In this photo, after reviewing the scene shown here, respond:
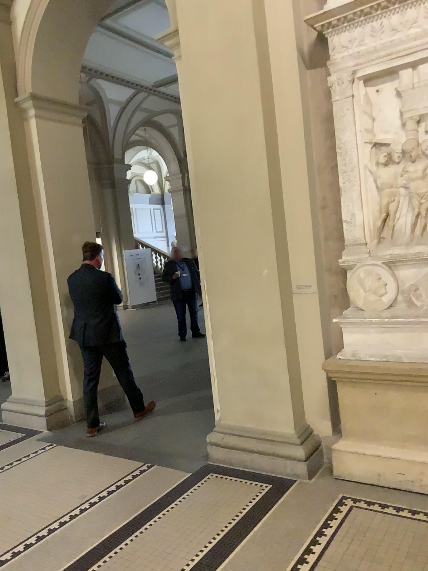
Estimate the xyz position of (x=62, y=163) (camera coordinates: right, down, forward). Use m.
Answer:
(-1.56, -1.24, 4.87)

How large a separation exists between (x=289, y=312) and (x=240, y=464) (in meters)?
1.12

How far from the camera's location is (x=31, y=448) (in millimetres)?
4086

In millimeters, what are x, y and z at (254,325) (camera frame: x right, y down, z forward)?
(271, 289, 3283)

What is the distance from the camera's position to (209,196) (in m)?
3.40

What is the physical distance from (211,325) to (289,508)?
4.33 feet

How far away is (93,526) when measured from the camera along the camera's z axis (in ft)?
9.12

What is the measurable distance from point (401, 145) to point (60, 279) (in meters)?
3.38

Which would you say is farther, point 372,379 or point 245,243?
point 245,243

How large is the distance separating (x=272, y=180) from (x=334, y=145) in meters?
0.47

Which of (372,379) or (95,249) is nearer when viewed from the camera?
(372,379)

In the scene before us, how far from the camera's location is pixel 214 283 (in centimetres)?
343

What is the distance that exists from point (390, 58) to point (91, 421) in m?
3.75

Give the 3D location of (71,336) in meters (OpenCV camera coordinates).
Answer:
(-1.35, 0.50, 4.48)

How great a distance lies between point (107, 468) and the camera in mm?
3541

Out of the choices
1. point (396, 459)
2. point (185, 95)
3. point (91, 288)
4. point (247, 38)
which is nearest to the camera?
point (396, 459)

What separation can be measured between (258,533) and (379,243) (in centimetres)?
181

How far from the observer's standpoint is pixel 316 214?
10.7 ft

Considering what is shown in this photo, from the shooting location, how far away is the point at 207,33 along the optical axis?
3230 mm

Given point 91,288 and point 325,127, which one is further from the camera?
point 91,288

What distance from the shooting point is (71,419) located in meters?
4.73

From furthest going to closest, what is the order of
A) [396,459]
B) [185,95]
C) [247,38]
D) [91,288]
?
[91,288]
[185,95]
[247,38]
[396,459]

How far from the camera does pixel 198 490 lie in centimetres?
307
